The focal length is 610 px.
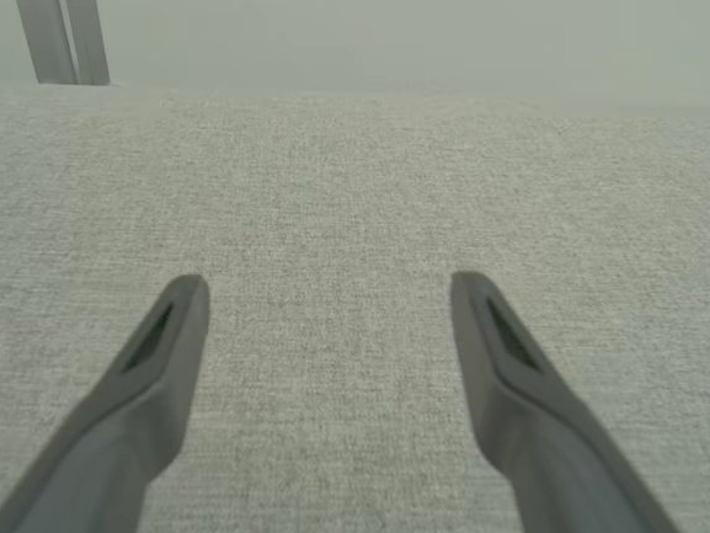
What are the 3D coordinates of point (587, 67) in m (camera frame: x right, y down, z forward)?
(0.239, -0.206, 0.640)

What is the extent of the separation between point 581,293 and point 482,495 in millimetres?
86

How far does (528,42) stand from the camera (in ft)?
2.033

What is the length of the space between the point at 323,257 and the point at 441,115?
15.2cm

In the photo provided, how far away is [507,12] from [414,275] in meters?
0.485

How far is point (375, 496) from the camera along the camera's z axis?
142mm

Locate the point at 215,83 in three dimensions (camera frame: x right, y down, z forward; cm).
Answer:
(-14.5, -19.2, 62.1)

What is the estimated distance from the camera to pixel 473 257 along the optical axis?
215 mm

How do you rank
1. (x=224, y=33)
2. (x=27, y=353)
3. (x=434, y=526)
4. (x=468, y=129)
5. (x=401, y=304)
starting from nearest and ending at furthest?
(x=434, y=526)
(x=27, y=353)
(x=401, y=304)
(x=468, y=129)
(x=224, y=33)

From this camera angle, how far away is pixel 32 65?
593 mm

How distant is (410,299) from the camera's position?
0.195 meters

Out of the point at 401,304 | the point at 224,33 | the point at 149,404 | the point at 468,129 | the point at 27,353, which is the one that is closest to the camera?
the point at 149,404

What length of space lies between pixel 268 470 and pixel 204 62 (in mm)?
548

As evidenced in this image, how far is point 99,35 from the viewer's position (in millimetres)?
583

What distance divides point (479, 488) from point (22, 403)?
11.4 centimetres

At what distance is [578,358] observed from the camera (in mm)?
182

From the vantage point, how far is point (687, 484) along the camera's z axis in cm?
15.3

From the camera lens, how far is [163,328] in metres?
0.093

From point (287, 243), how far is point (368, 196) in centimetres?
4.5

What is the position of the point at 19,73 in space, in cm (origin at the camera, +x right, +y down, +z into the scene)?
(-34.7, -20.0, 59.4)

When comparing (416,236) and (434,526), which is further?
(416,236)

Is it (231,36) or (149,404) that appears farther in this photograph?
(231,36)
